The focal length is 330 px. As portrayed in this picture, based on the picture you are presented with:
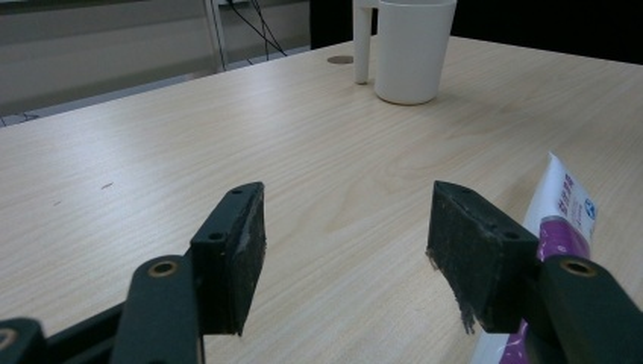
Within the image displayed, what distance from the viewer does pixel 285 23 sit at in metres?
1.695

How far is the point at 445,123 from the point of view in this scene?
318 millimetres

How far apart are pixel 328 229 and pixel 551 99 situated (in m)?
0.313

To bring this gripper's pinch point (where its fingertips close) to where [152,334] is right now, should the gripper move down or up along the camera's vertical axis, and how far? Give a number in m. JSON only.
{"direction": "down", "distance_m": 0.016}

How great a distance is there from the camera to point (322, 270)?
0.585 ft

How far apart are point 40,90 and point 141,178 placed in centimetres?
133.5

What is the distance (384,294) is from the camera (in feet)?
0.540

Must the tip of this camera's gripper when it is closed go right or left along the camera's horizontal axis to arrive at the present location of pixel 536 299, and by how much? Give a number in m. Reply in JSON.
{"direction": "right", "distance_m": 0.034}

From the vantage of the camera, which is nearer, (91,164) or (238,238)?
(238,238)

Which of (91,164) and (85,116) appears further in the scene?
(85,116)

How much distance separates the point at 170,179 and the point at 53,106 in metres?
1.363

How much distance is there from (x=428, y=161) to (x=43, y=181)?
12.13 inches

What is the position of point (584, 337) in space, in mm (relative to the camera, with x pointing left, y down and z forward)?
(-39, 23, 49)

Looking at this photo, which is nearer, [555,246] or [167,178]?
[555,246]

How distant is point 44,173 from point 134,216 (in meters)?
0.117

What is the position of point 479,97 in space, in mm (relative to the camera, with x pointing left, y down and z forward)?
(-176, -94, 366)

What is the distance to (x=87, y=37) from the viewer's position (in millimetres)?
1217

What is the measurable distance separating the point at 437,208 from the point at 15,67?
1554mm

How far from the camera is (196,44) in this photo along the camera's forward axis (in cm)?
149.1

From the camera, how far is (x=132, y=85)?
139.2cm

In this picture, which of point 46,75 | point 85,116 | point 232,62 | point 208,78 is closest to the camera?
point 85,116

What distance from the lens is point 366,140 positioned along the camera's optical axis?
0.295m

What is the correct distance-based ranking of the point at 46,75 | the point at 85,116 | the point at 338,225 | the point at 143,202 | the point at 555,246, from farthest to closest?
1. the point at 46,75
2. the point at 85,116
3. the point at 143,202
4. the point at 338,225
5. the point at 555,246

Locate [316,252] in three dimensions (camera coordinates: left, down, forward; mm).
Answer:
(3, 40, 189)

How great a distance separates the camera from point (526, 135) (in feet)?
0.958

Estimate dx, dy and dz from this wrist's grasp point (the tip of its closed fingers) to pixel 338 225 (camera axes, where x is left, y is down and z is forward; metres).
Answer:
(-0.001, 0.019, 0.094)

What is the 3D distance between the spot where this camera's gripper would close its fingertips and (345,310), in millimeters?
70
